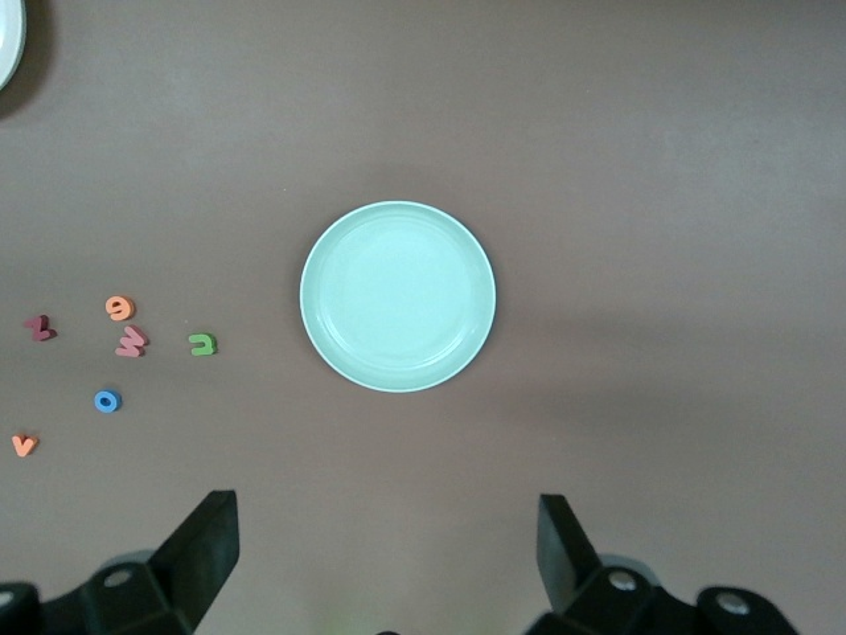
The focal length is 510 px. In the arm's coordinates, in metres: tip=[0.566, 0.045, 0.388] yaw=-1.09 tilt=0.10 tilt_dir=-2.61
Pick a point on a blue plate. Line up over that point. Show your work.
Blue plate: at (398, 290)
Going straight down, the gripper lands at: (410, 299)
Offset right in the picture: about -0.013 m
Offset up in the picture: about 0.010 m
Picture right, in the arm's axes = (cos(yaw), sin(yaw)) = (cos(-1.09), sin(-1.09)) = (0.462, -0.887)
Picture up, in the arm's axes = (-sin(yaw), cos(yaw)) = (0.887, 0.462)
Move = offset right * picture right + offset up * picture up = -0.013 * (0.462, -0.887) + 0.010 * (0.887, 0.462) = (0.003, 0.016) m
New position = tip + move = (0.566, 0.045) + (0.003, 0.016) = (0.569, 0.061) m
Distance to move = sqrt(0.003^2 + 0.016^2) = 0.016 m
Lined up already (within 0.02 m)? 0.016 < 0.02, so yes
